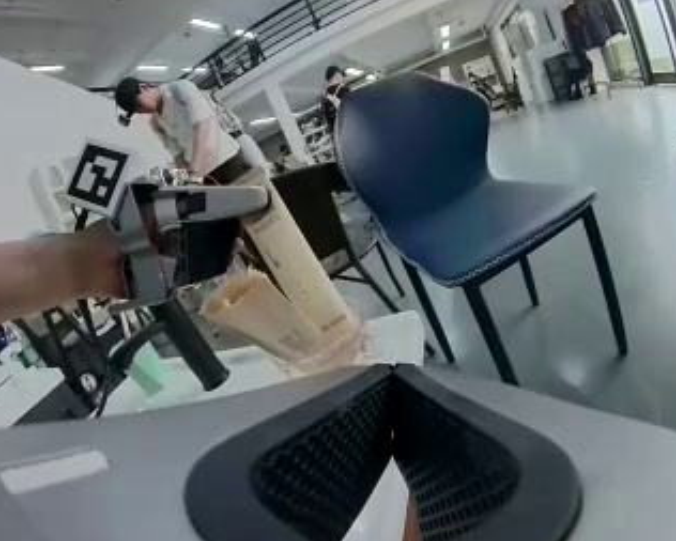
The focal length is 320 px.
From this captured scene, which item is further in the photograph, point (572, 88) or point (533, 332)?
point (572, 88)

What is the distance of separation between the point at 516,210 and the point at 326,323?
0.49m

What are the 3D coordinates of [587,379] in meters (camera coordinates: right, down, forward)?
(0.559, 0.280, 0.616)

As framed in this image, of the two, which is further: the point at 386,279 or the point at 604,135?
the point at 604,135

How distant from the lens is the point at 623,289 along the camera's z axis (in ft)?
2.46

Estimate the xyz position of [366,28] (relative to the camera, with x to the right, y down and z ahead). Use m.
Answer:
(0.371, -4.244, 4.747)

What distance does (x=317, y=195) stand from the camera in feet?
2.67

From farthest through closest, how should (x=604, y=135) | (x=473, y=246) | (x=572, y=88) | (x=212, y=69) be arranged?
(x=212, y=69) → (x=572, y=88) → (x=604, y=135) → (x=473, y=246)

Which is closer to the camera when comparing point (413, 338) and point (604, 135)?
point (413, 338)

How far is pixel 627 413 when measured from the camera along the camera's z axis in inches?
19.52

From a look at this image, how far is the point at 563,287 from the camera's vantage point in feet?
2.99

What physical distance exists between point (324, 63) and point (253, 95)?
1.64m

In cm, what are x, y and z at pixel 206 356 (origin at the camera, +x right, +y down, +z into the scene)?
(-17.7, 11.7, 43.8)

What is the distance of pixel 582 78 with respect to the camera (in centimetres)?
320.6

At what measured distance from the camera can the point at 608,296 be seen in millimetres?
566

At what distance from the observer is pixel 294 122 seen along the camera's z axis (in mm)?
6008

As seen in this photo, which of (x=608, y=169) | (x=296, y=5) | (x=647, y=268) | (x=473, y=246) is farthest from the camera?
(x=296, y=5)

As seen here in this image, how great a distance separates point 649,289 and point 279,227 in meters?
1.02

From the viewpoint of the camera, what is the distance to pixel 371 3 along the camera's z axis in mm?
4432

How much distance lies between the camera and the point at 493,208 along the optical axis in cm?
64.8

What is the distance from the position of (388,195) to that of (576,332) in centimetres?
63.9

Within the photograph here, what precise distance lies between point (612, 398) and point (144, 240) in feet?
2.80

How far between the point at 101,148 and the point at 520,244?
582 mm
